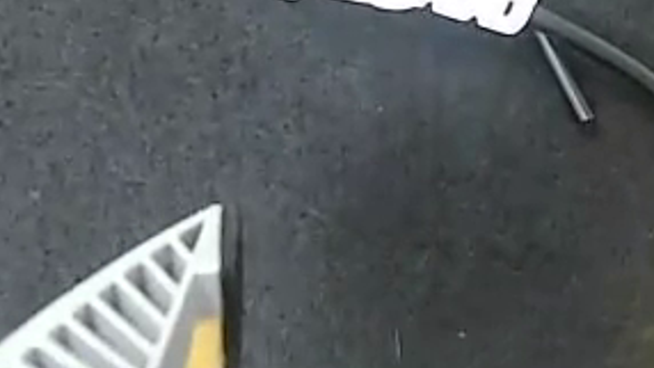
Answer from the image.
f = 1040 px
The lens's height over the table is 167 millimeters.
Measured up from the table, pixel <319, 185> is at 0 millimeters.
